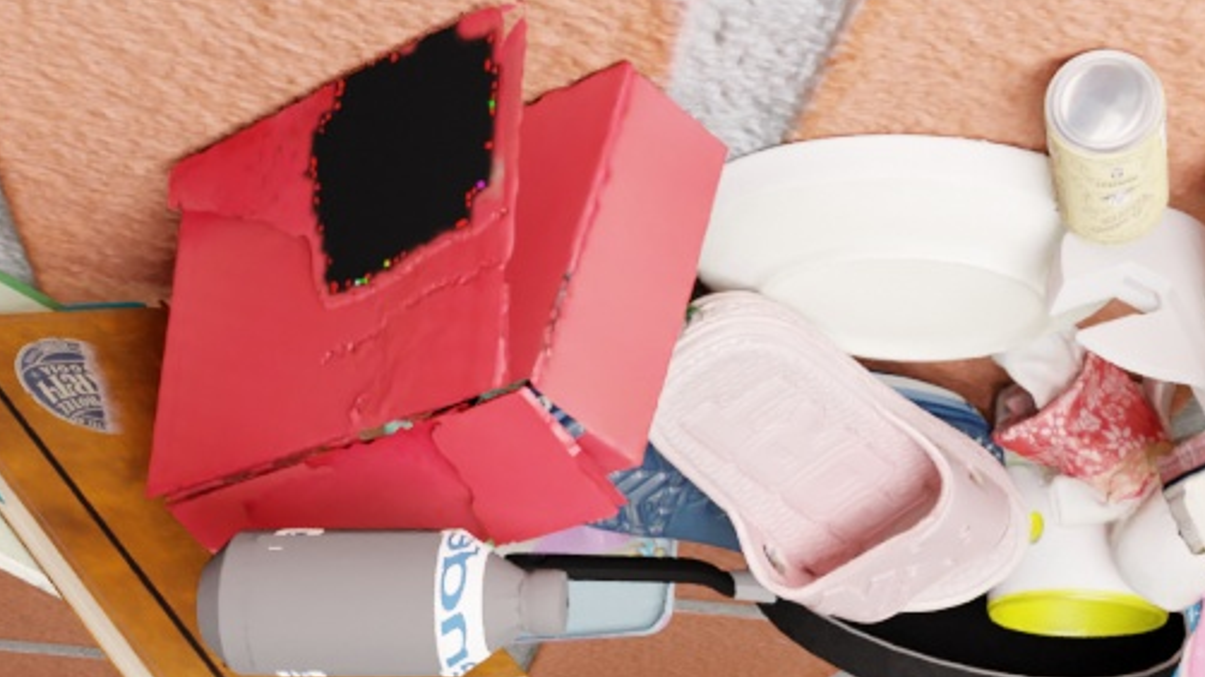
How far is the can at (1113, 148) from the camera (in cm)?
72.6
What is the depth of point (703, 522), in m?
0.908
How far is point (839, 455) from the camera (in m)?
0.854
